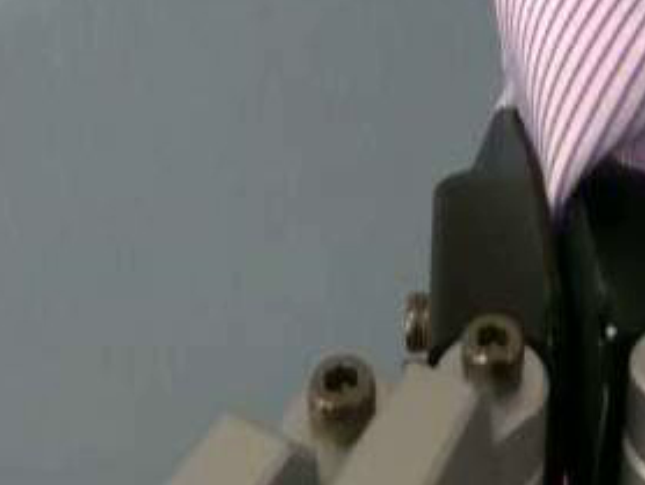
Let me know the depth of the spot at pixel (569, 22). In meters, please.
0.113 m
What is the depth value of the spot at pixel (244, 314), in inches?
21.3 in
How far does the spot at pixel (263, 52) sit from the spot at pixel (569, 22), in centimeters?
35.7 cm
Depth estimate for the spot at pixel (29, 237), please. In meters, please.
0.509 m
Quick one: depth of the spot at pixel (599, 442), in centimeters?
9.8 cm
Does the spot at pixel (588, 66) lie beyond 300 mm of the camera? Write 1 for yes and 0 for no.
0
